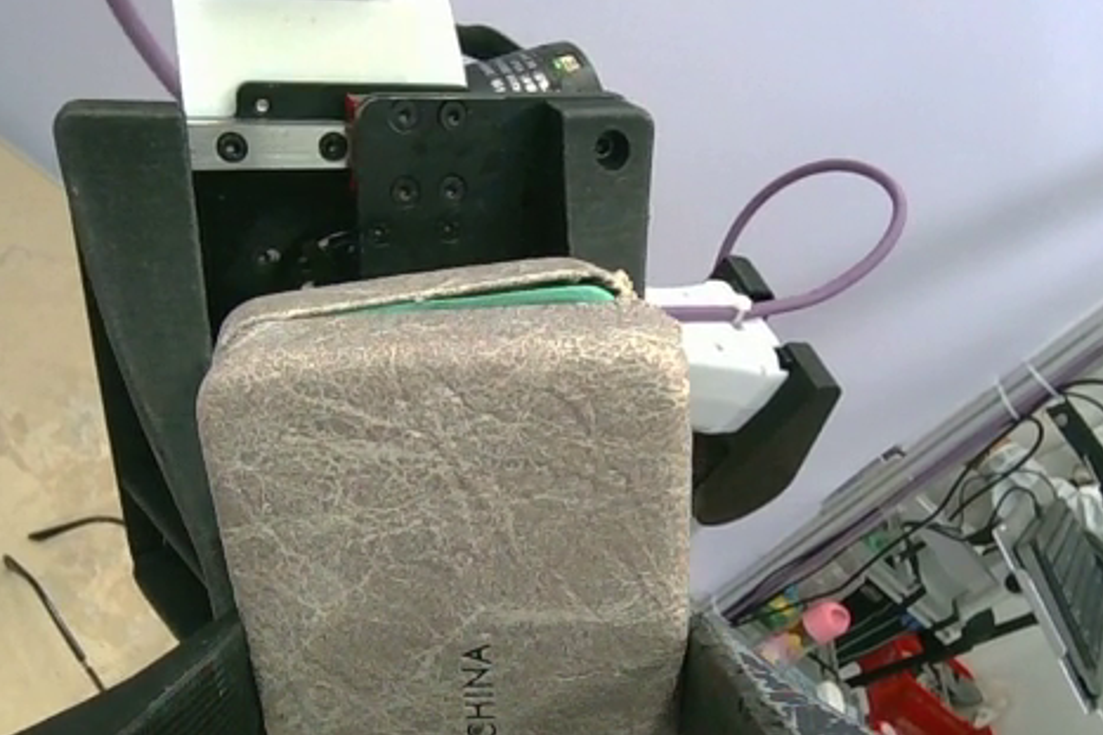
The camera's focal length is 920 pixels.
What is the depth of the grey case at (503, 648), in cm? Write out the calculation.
True size ≈ 6.1 cm
Edge pixels: (254, 654), (683, 645)
Size in the image = √((683 - 254)² + (654 - 645)²) = 429 px
Depth = focal length × true size / size in the image = 920 × 6.1 / 429 = 13.1 cm
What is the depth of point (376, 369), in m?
0.11
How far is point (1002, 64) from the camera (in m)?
0.74
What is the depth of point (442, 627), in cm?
13.0
